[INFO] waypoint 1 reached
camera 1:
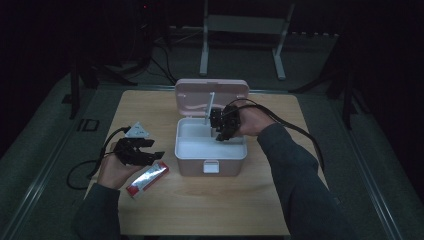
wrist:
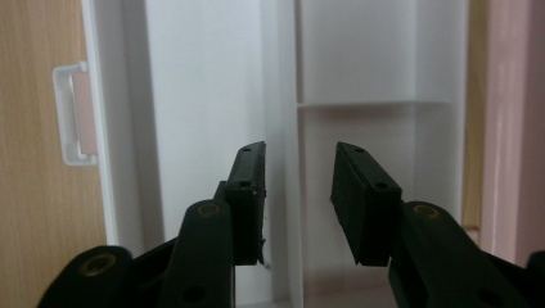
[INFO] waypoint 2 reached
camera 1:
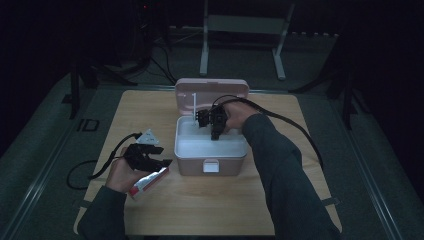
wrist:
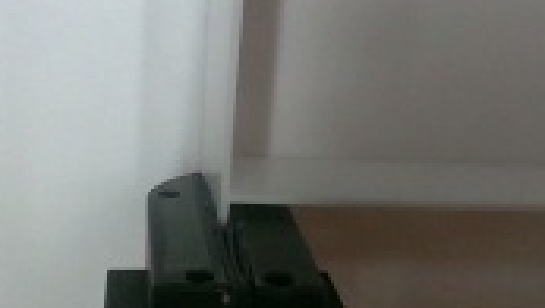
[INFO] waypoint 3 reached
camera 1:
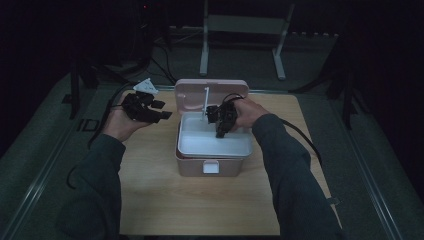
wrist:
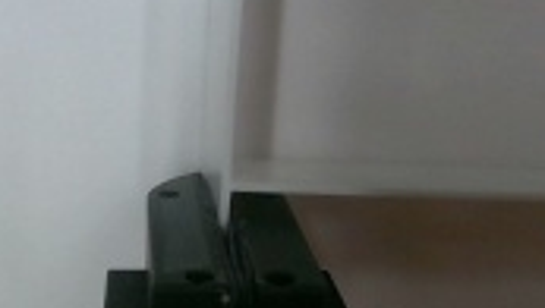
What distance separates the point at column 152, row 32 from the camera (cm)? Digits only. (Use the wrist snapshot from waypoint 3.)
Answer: 17.6
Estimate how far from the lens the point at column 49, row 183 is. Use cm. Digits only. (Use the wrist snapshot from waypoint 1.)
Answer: 22.6
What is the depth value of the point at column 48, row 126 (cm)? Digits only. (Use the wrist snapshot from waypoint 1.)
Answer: 22.2
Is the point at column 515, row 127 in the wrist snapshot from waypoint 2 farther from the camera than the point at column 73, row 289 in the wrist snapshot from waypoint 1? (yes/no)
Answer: Yes
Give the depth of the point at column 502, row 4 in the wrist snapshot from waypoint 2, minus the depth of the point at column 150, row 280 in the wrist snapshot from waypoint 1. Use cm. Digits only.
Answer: 12.4
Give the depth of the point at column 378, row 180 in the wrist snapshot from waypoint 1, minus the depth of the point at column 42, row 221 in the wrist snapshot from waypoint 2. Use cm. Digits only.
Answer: -10.4
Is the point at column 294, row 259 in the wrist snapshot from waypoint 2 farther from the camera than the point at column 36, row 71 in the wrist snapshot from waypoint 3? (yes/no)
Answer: No
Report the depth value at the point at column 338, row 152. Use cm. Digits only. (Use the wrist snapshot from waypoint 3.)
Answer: 18.5
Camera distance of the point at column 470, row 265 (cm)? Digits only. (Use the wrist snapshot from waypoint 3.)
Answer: 19.3
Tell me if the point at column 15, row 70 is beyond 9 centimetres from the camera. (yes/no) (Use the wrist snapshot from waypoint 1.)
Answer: Yes
